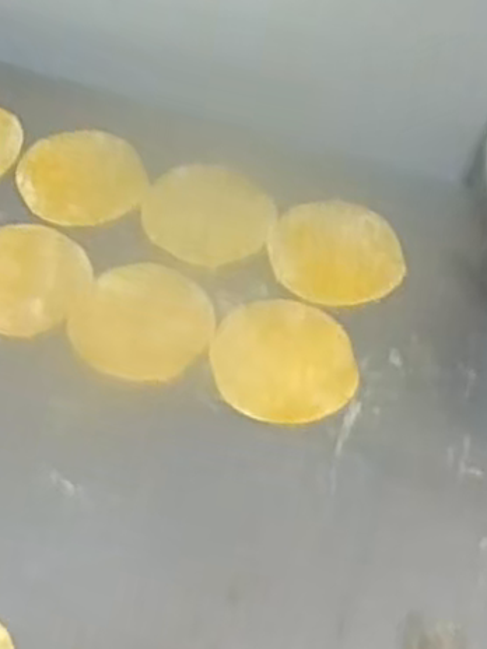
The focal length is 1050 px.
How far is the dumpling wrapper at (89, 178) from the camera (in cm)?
69.0
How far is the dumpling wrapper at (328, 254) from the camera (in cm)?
65.0
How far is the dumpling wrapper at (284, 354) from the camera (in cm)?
60.2
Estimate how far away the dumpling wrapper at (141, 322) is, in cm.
61.4
